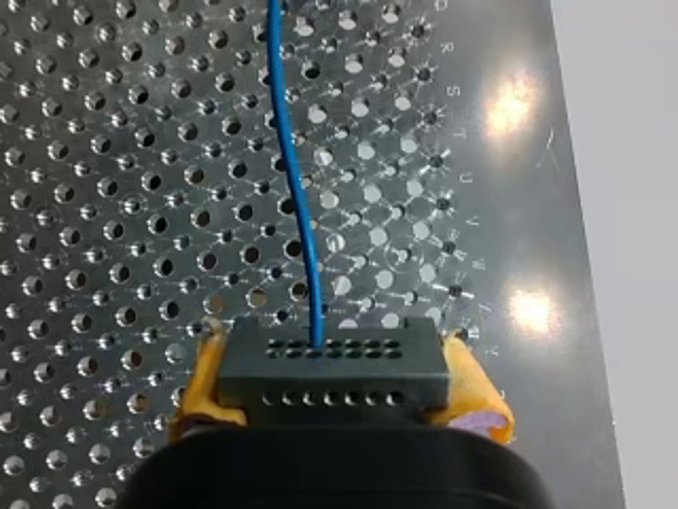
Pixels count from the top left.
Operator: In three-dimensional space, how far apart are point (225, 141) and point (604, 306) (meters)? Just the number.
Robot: 0.188
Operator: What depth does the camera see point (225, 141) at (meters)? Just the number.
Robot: 0.292
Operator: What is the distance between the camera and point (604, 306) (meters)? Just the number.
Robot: 0.292
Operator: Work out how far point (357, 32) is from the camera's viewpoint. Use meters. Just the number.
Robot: 0.296
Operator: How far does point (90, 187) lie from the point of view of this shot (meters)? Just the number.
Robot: 0.291
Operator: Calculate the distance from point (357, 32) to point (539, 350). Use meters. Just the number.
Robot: 0.166
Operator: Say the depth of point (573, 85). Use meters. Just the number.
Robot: 0.297
